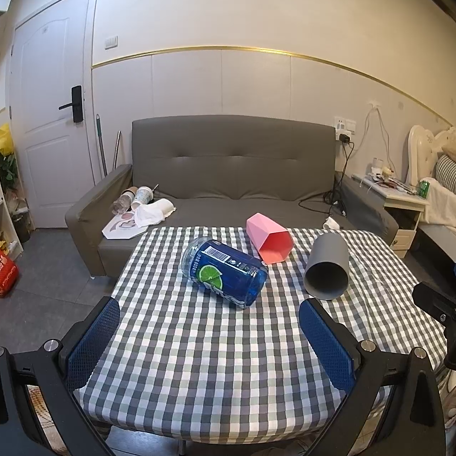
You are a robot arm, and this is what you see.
> Would you mind estimating how wide the pink faceted cup is, in millimetres? Digits only.
61
> I want the one farther from the camera, the pink faceted cup or the checked table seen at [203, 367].
pink faceted cup
> how far away is the grey sofa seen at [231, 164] from the camera in this shot
Answer in millimetres. Digits only.
1107
> Distance between the pink faceted cup seen at [270, 242] and the grey sofa please
Answer in millimetres. Digits only.
838
